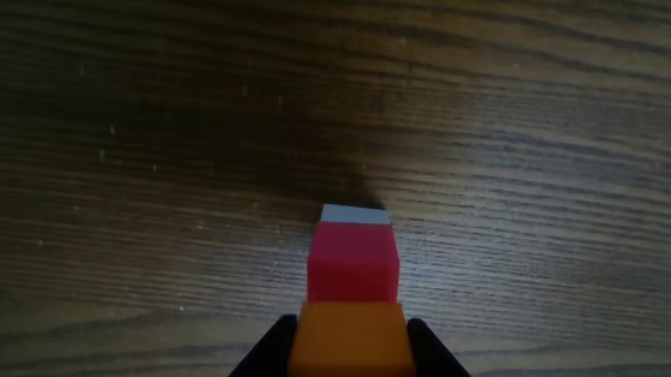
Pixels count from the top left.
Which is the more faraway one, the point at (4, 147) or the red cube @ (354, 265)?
point at (4, 147)
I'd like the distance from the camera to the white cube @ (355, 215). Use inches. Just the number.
5.8
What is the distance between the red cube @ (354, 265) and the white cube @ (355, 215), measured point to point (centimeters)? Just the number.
3.9
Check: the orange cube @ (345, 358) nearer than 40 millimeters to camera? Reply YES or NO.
NO
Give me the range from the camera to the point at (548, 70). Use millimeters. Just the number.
140
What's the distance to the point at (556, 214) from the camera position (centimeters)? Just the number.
15.5
